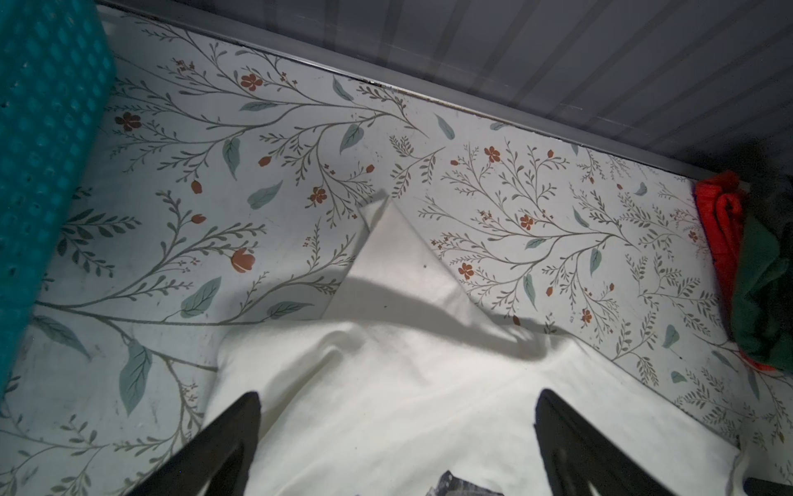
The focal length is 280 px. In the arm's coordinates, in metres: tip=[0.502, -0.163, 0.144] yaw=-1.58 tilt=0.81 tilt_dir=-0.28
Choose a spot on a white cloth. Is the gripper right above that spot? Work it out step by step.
White cloth: at (397, 388)
Where the gripper would land: (354, 378)
Offset right in the image ≈ 0.031 m
Offset up in the image ≈ -0.008 m
Image right, in the arm's axes = (cos(yaw), sin(yaw)) = (cos(-1.58), sin(-1.58)) = (-0.009, -1.000)
Image up, in the arm's axes = (-sin(yaw), cos(yaw)) = (1.000, -0.009)
Move = offset right × image right + offset up × image up = 0.031 × (-0.009, -1.000) + (-0.008) × (1.000, -0.009) = (-0.008, -0.031) m
Goal = tip + move = (0.502, -0.163) + (-0.008, -0.031) = (0.494, -0.194) m
Length of the move = √((-0.008)² + (-0.031)²) = 0.032 m
Lined up (within 0.02 m)? 0.032 ≥ 0.02, so no
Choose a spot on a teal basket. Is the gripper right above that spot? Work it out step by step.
Teal basket: at (78, 76)
Where the gripper would land: (354, 378)
Offset right in the image ≈ -0.175 m
Offset up in the image ≈ 0.162 m
Image right, in the arm's axes = (cos(yaw), sin(yaw)) = (cos(-1.58), sin(-1.58)) = (-0.009, -1.000)
Image up, in the arm's axes = (-sin(yaw), cos(yaw)) = (1.000, -0.009)
Move = offset right × image right + offset up × image up = -0.175 × (-0.009, -1.000) + 0.162 × (1.000, -0.009) = (0.164, 0.174) m
Goal = tip + move = (0.502, -0.163) + (0.164, 0.174) = (0.666, 0.011) m
Length of the move = √(0.164² + 0.174²) = 0.239 m
Lined up (within 0.02 m)? 0.239 ≥ 0.02, so no
